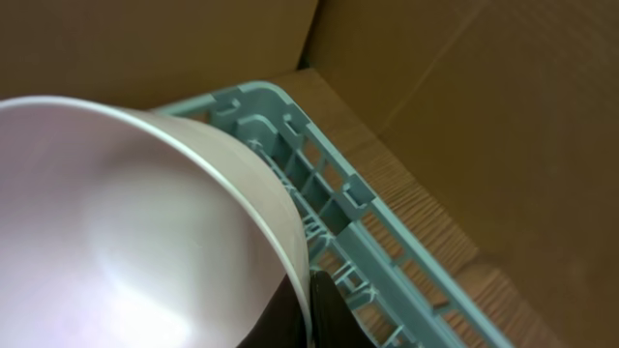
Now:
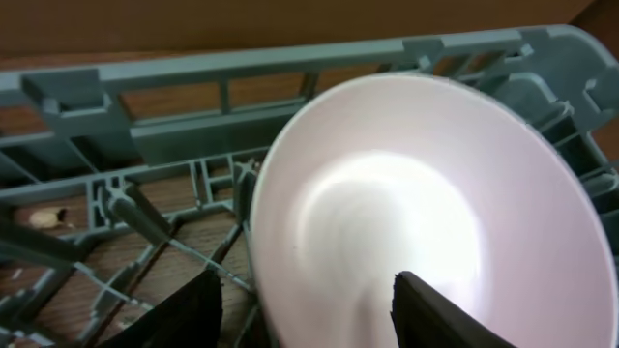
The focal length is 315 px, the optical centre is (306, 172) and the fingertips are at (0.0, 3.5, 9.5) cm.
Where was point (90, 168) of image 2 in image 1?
out of view
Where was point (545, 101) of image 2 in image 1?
[273, 133]
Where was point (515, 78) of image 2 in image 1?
[246, 121]
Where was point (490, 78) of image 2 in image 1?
[225, 126]
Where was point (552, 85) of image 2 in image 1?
[272, 121]
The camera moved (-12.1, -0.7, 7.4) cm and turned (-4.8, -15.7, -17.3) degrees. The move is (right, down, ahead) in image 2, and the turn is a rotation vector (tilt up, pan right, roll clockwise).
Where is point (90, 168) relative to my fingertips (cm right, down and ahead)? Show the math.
Match in image 1: out of view, so can't triangulate
Depth ≈ 19.7 cm
Right of the camera ≈ -13.7 cm
Down from the camera ≈ -0.2 cm
Offset = (right, down, depth) − fingertips = (-13.7, -0.2, 19.7) − (0.0, 3.5, 9.5) = (-13.7, -3.7, 10.2) cm
Between the fingers? no
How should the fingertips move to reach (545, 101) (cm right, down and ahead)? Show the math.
Match in image 1: (273, 133)
Lens distortion: small
With the camera's turn undone = (273, 133) rotated by (4.8, 15.7, 17.3) degrees = (377, 110)
Parallax in x = 377 − 545 = -168 px
Pixels from centre = 377 − 306 = 71 px
Depth = (focal length × move right − pixels from centre × move ahead) / parallax = (315 × (-12.1) − 71 × 7.4) / (-168) = (-3811.5 − 525.4) / (-168) = -4336.9 / (-168) = 25.8 cm
Right of the camera ≈ 19.8 cm
Down from the camera ≈ -5.9 cm
Offset = (right, down, depth) − fingertips = (19.8, -5.9, 25.8) − (0.0, 3.5, 9.5) = (19.8, -9.4, 16.3) cm
Between the fingers? no
